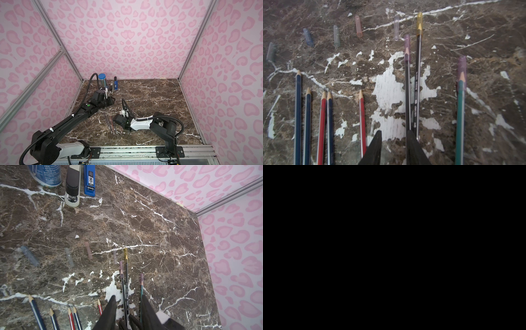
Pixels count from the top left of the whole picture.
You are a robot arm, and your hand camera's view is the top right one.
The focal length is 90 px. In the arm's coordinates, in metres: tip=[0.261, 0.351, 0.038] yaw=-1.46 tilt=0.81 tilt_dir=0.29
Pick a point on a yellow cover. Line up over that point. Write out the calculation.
Yellow cover: pixel (420, 24)
Going straight down, the gripper lands at: (397, 131)
Offset right in the picture ~ 0.041 m
Offset up in the picture ~ 0.157 m
Picture right, in the arm's axes = (cos(yaw), sin(yaw)) = (cos(-1.46), sin(-1.46)) = (0.111, -0.994)
Picture up, in the arm's axes = (-sin(yaw), cos(yaw)) = (0.994, 0.111)
Move = offset right * picture right + offset up * picture up = 0.041 * (0.111, -0.994) + 0.157 * (0.994, 0.111) = (0.161, -0.023) m
Goal = tip + move = (0.261, 0.351) + (0.161, -0.023) = (0.422, 0.328) m
Length of the move = sqrt(0.161**2 + (-0.023)**2) = 0.163 m
Lined up to begin with (within 0.02 m)? 0.163 >= 0.02, so no
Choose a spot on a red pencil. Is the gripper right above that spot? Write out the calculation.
Red pencil: pixel (362, 114)
Going straight down, the gripper lands at: (397, 131)
Offset right in the picture ~ -0.050 m
Offset up in the picture ~ 0.020 m
Picture right, in the arm's axes = (cos(yaw), sin(yaw)) = (cos(-1.46), sin(-1.46)) = (0.111, -0.994)
Picture up, in the arm's axes = (-sin(yaw), cos(yaw)) = (0.994, 0.111)
Move = offset right * picture right + offset up * picture up = -0.050 * (0.111, -0.994) + 0.020 * (0.994, 0.111) = (0.014, 0.052) m
Goal = tip + move = (0.261, 0.351) + (0.014, 0.052) = (0.275, 0.403) m
Length of the move = sqrt(0.014**2 + 0.052**2) = 0.054 m
Lined up (within 0.02 m)? 0.054 >= 0.02, so no
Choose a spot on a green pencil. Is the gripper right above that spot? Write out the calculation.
Green pencil: pixel (459, 114)
Going straight down, the gripper lands at: (397, 131)
Offset right in the picture ~ 0.077 m
Offset up in the picture ~ 0.021 m
Picture right, in the arm's axes = (cos(yaw), sin(yaw)) = (cos(-1.46), sin(-1.46)) = (0.111, -0.994)
Picture up, in the arm's axes = (-sin(yaw), cos(yaw)) = (0.994, 0.111)
Move = offset right * picture right + offset up * picture up = 0.077 * (0.111, -0.994) + 0.021 * (0.994, 0.111) = (0.029, -0.074) m
Goal = tip + move = (0.261, 0.351) + (0.029, -0.074) = (0.290, 0.277) m
Length of the move = sqrt(0.029**2 + (-0.074)**2) = 0.079 m
Lined up (within 0.02 m)? 0.079 >= 0.02, so no
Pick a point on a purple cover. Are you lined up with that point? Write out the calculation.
Purple cover: pixel (407, 47)
Going straight down, the gripper lands at: (397, 131)
Offset right in the picture ~ 0.017 m
Offset up in the picture ~ 0.116 m
Picture right, in the arm's axes = (cos(yaw), sin(yaw)) = (cos(-1.46), sin(-1.46)) = (0.111, -0.994)
Picture up, in the arm's axes = (-sin(yaw), cos(yaw)) = (0.994, 0.111)
Move = offset right * picture right + offset up * picture up = 0.017 * (0.111, -0.994) + 0.116 * (0.994, 0.111) = (0.117, -0.004) m
Goal = tip + move = (0.261, 0.351) + (0.117, -0.004) = (0.378, 0.347) m
Length of the move = sqrt(0.117**2 + (-0.004)**2) = 0.117 m
Lined up (within 0.02 m)? 0.117 >= 0.02, so no
